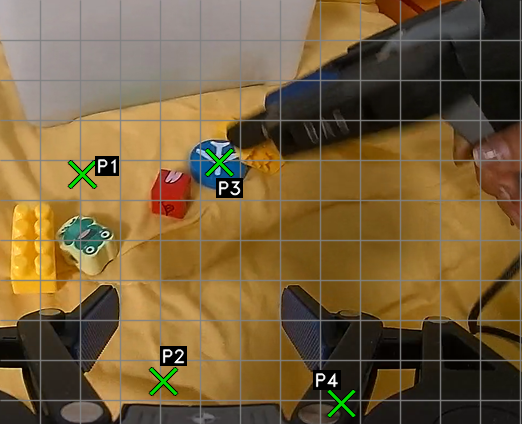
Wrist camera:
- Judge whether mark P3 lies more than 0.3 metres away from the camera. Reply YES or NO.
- NO
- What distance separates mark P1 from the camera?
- 0.240 metres
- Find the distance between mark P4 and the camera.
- 0.066 metres
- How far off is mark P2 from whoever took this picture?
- 0.171 metres
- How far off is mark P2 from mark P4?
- 0.129 metres
